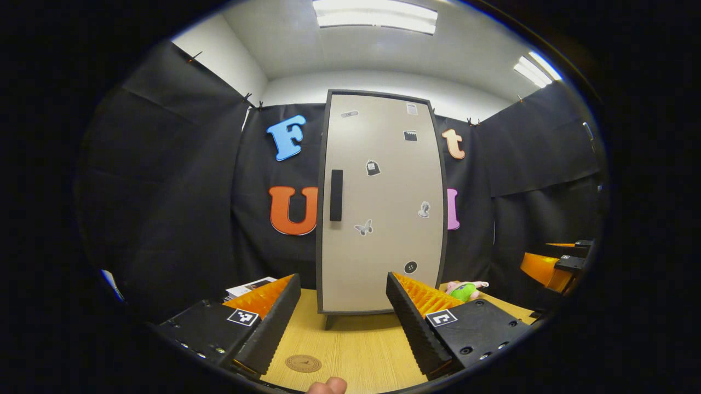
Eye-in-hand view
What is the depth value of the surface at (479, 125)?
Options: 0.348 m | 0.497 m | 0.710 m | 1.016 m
1.016 m

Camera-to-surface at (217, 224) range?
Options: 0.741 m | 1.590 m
0.741 m

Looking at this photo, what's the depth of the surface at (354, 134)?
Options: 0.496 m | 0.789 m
0.496 m

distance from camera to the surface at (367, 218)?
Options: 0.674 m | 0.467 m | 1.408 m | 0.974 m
0.467 m

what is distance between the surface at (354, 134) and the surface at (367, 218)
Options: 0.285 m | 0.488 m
0.285 m

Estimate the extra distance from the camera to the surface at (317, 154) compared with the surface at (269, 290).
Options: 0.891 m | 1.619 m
0.891 m

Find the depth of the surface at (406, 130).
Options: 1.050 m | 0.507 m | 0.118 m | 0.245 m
0.507 m

